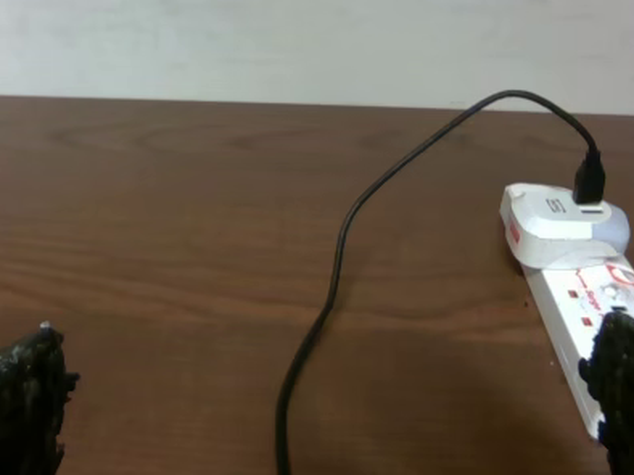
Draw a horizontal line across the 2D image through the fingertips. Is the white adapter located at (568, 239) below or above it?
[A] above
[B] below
A
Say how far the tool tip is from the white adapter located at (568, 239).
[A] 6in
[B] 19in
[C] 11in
C
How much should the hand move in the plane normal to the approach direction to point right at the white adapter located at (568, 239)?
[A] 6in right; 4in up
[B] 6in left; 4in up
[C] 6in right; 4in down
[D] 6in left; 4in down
C
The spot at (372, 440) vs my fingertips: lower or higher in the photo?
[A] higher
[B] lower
B
